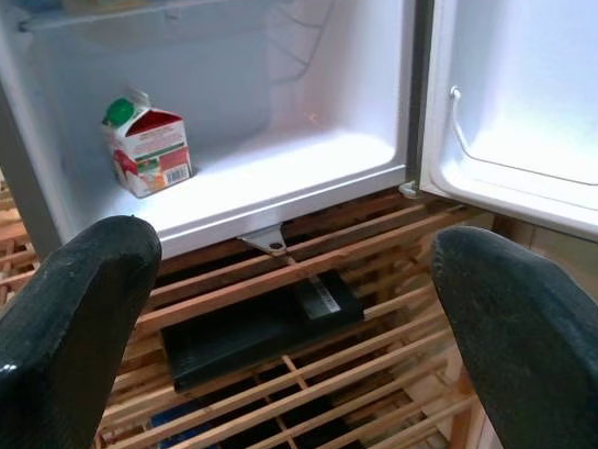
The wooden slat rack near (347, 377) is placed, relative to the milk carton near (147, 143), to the right in this shot.
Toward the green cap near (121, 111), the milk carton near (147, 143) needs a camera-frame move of 1.1 inches left, 1.3 inches up and 0.1 inches back.
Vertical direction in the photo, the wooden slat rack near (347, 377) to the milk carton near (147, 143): up.
